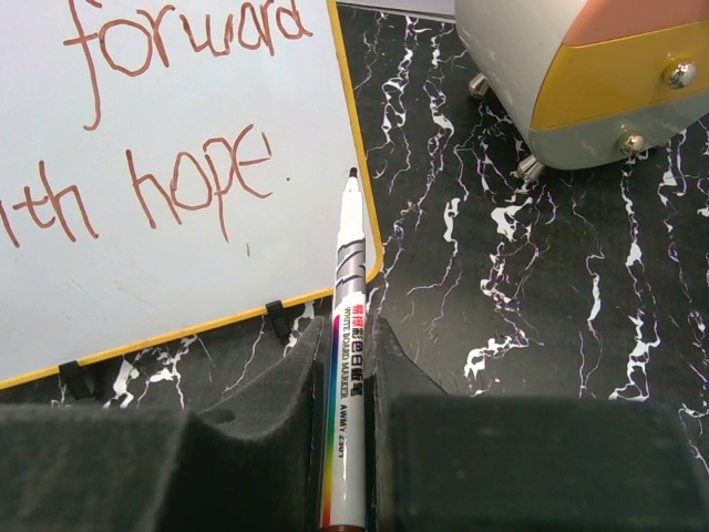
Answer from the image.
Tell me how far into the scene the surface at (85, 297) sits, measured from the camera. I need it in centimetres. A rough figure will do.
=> 36 cm
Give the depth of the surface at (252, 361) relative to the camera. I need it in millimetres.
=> 403 mm
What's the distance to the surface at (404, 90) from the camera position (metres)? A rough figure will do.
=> 0.55 m
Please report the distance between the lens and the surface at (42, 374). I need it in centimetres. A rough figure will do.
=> 37 cm
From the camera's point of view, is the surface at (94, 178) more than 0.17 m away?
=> Yes
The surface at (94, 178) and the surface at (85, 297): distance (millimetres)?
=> 90 mm
